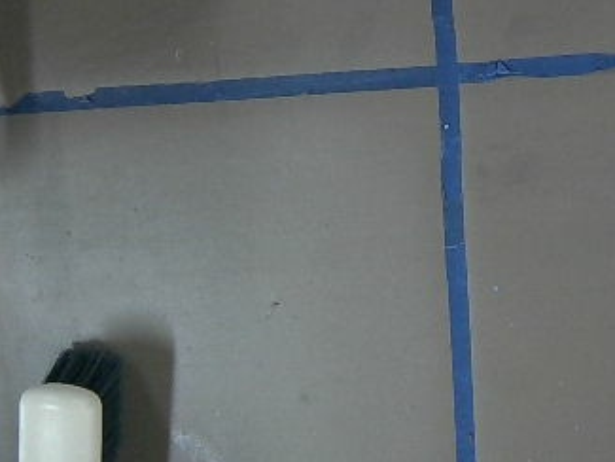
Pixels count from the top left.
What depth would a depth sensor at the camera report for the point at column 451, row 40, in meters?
0.421
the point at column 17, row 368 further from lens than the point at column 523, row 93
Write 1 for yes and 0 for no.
1
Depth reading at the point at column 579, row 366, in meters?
0.439
